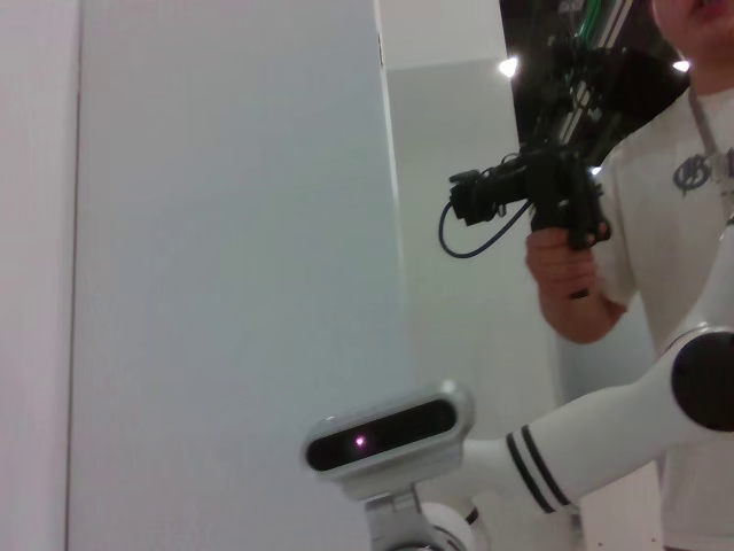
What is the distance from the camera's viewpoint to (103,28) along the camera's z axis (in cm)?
88.3

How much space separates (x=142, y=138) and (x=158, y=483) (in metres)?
0.406

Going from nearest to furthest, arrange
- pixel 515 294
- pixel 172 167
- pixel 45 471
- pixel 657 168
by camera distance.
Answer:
1. pixel 45 471
2. pixel 172 167
3. pixel 657 168
4. pixel 515 294

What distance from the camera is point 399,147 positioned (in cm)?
204.3

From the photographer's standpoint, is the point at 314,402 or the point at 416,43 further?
the point at 416,43

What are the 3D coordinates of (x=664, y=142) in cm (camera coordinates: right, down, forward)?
(43.5, -19.5, 100.7)

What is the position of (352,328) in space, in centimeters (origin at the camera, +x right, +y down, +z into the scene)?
(-0.8, 5.7, 80.0)

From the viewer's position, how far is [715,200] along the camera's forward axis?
922 millimetres

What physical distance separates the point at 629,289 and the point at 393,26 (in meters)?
1.322

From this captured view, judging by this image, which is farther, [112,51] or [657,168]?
[657,168]

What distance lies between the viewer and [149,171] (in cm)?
84.4

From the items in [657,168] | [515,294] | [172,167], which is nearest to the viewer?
[172,167]

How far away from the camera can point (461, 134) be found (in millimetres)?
2031

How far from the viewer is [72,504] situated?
778mm

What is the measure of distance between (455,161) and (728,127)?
112.7 cm

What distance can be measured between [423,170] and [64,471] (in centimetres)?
144.9

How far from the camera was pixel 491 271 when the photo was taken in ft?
6.479

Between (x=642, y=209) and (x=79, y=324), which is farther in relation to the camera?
(x=642, y=209)

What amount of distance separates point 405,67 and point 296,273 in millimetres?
1418

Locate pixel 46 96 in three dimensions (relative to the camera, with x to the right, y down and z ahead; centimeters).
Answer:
(-35.7, -20.8, 80.4)

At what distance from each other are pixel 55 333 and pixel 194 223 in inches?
7.70

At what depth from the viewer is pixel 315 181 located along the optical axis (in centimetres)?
83.2

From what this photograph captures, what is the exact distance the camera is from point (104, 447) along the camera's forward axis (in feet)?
2.586
